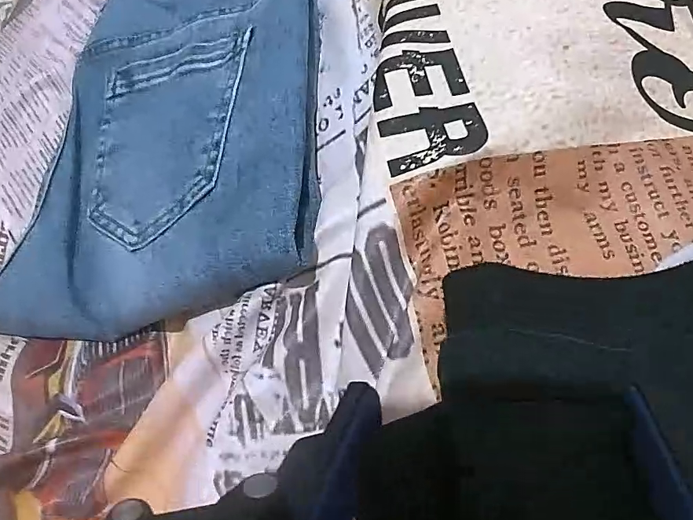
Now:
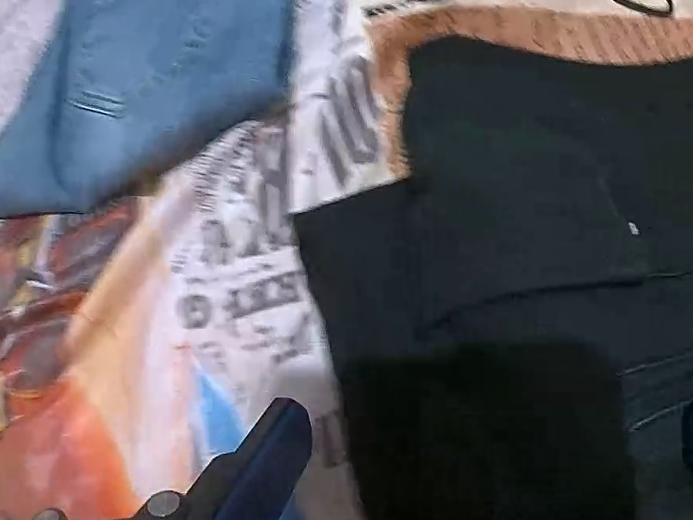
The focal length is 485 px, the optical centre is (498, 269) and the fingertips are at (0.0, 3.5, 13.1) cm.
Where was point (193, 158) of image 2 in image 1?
[217, 313]
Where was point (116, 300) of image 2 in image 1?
[150, 451]
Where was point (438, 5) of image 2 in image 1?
[470, 155]
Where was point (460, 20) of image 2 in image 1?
[496, 171]
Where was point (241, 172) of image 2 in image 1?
[268, 336]
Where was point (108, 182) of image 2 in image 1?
[130, 319]
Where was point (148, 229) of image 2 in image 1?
[176, 391]
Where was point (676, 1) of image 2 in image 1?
out of view
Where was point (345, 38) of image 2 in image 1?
[368, 200]
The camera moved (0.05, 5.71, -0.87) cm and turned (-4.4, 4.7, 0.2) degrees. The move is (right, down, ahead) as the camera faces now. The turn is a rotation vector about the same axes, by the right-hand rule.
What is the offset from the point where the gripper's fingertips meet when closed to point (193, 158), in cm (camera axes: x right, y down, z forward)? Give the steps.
Match in image 1: (217, 313)
Lens distortion: too large to triangulate
Depth by eye ≈ 18.8 cm
Right of the camera ≈ -14.2 cm
Down from the camera ≈ -5.2 cm
From the fingertips = (right, down, depth) - fingertips = (-14.2, -5.2, 18.8) - (0.0, 3.5, 13.1) = (-14.2, -8.7, 5.7) cm
Would closing now pinch that exact spot? no
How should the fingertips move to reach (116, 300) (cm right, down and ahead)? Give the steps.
Match in image 1: (150, 451)
Lens distortion: too large to triangulate
Depth by eye ≈ 16.6 cm
Right of the camera ≈ -17.1 cm
Down from the camera ≈ 1.4 cm
From the fingertips = (right, down, depth) - fingertips = (-17.1, 1.4, 16.6) - (0.0, 3.5, 13.1) = (-17.1, -2.1, 3.5) cm
Would closing now pinch that exact spot? no
